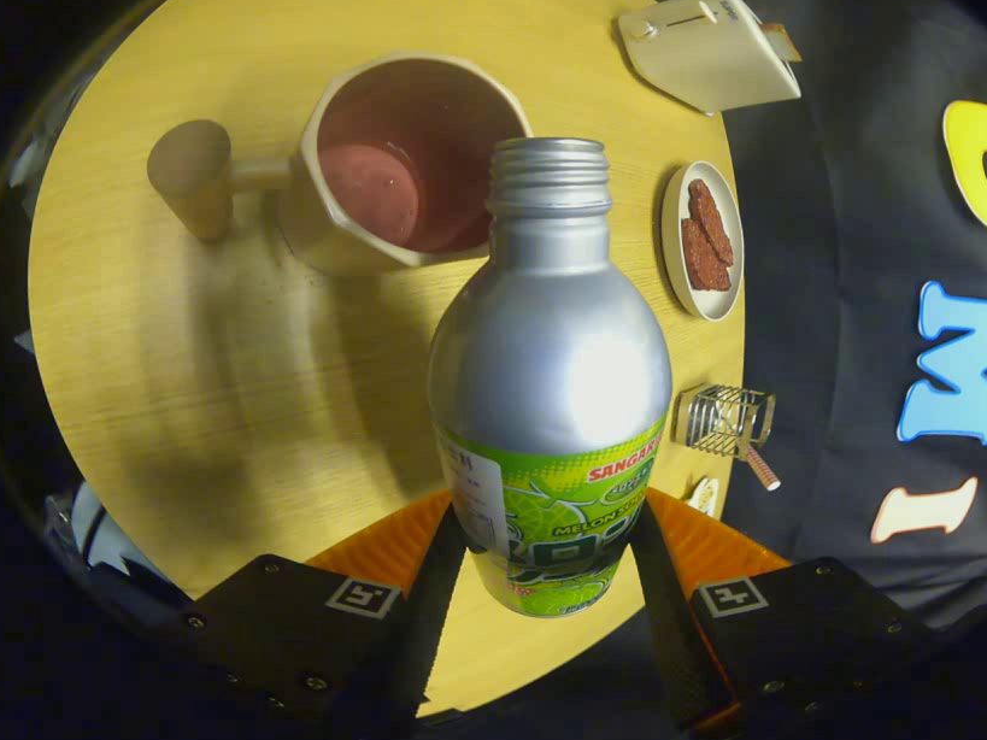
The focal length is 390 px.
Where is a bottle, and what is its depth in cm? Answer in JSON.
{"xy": [547, 370], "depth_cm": 7.8}
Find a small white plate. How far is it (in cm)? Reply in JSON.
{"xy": [708, 304], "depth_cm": 44.5}
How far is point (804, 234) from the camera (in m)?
0.578
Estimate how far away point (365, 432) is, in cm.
22.6
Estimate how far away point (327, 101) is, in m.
0.089
